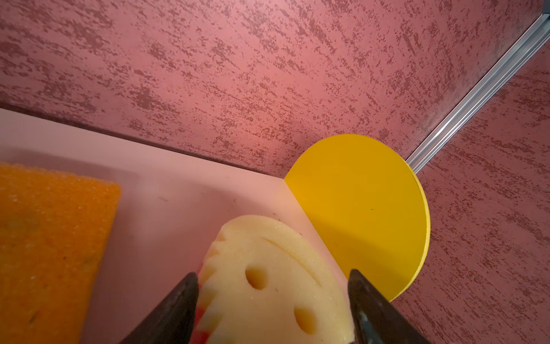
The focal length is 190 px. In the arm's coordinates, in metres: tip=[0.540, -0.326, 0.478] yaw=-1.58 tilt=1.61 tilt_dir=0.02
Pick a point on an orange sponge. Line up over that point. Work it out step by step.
Orange sponge: pixel (58, 208)
Spot straight below the gripper: (224, 338)
Offset right in the image ≈ -0.106 m
Offset up in the image ≈ 0.014 m
Image right, in the arm's axes = (cos(yaw), sin(yaw)) = (cos(-1.58), sin(-1.58)) = (-0.009, -1.000)
Image up, in the arm's axes = (-sin(yaw), cos(yaw)) = (1.000, -0.009)
Move = offset right × image right + offset up × image up = -0.106 × (-0.009, -1.000) + 0.014 × (1.000, -0.009) = (0.015, 0.106) m
New position = tip + move = (0.540, -0.326) + (0.015, 0.106) = (0.555, -0.220) m
Length of the move = √(0.015² + 0.106²) = 0.107 m
Lined up before moving (within 0.02 m)? 0.107 ≥ 0.02, so no
